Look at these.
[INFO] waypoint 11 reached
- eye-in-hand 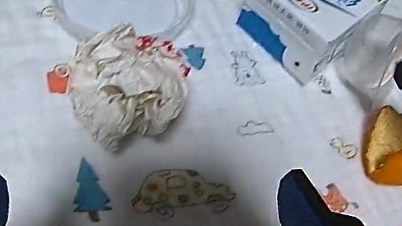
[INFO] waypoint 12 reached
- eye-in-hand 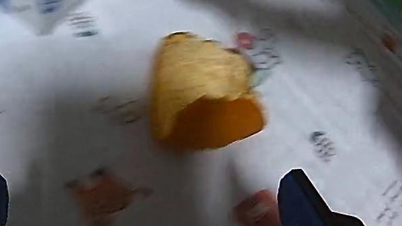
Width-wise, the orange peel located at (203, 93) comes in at 43 millimeters.
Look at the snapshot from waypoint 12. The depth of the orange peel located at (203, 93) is 159 millimeters.
